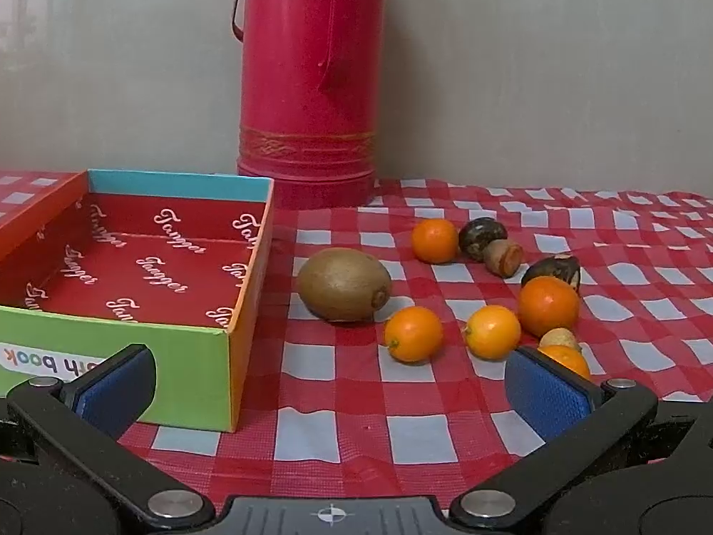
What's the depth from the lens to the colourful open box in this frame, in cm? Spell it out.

Thirty-five centimetres.

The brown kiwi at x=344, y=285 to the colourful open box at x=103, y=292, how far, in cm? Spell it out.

Seventeen centimetres.

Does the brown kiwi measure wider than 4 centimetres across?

Yes.

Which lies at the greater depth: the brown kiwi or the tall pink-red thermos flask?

The tall pink-red thermos flask.

